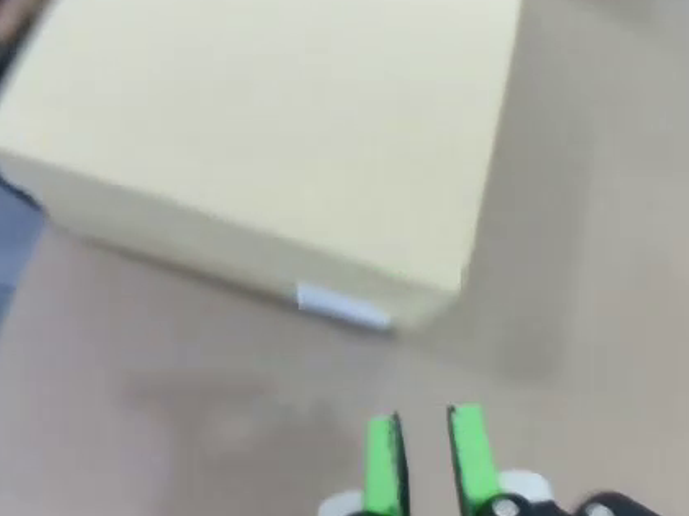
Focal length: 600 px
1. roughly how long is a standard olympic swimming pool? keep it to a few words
50 meters
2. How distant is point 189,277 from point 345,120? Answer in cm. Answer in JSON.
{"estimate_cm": 15.2}
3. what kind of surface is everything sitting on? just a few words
a plain, light brownish surface
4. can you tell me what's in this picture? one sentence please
a blurry close-up of a cream-colored box with a small white patch on its side, resting on a brownish surface, with a gripper's two green fingertips at the bottom.
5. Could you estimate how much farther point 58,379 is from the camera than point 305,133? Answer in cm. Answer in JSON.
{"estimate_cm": 7.6}
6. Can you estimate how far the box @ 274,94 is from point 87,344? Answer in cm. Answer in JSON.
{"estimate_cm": 19.1}
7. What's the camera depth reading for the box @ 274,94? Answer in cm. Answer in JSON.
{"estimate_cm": 24.8}
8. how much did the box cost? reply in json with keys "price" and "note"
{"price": null, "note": "can't tell the price from the photo"}
